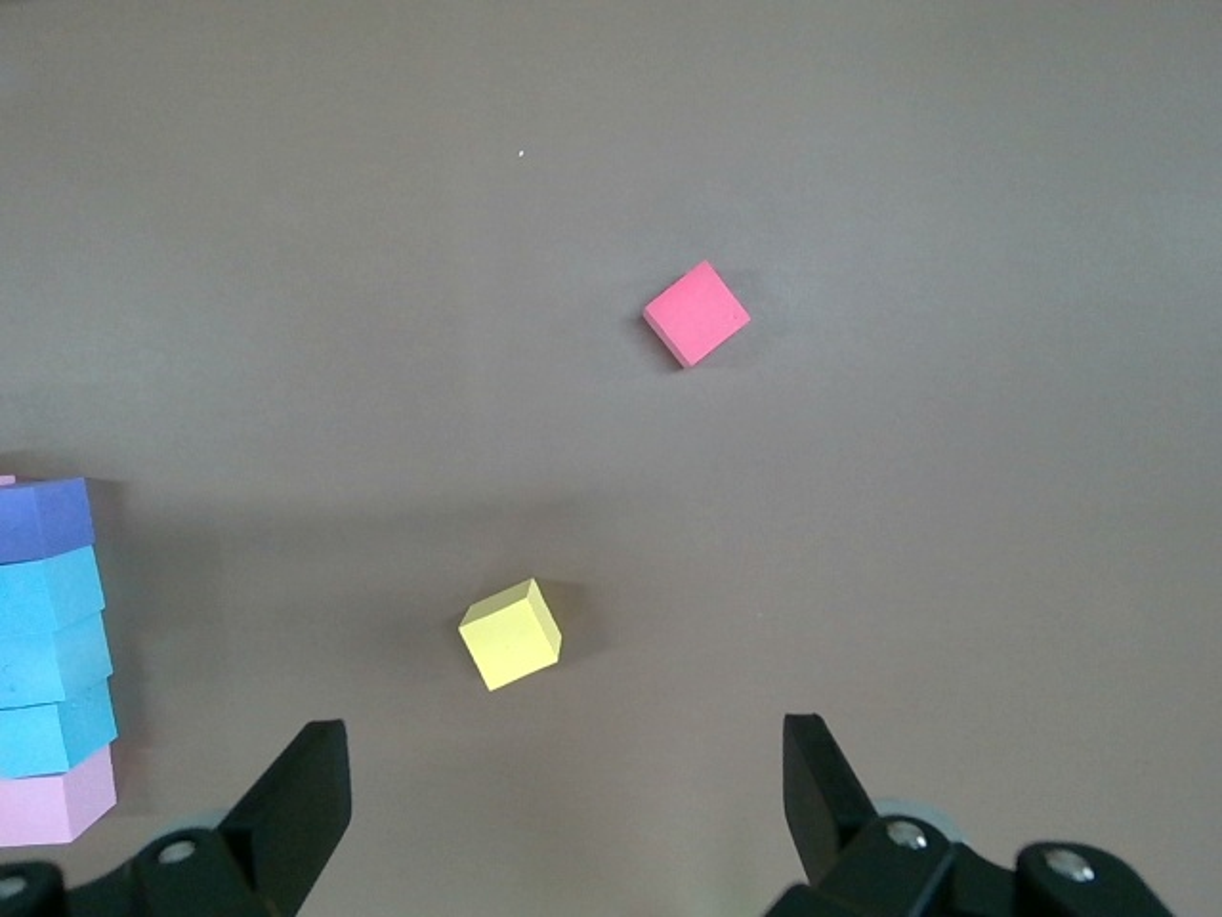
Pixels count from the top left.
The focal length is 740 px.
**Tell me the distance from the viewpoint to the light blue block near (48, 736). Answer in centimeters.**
Maybe 60.7cm.

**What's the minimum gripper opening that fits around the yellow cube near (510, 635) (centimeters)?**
Looks like 7.1cm.

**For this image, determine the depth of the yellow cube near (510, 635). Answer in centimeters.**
I'd say 59.8cm.

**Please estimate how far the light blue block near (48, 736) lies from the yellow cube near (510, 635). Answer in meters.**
Just about 0.395m.

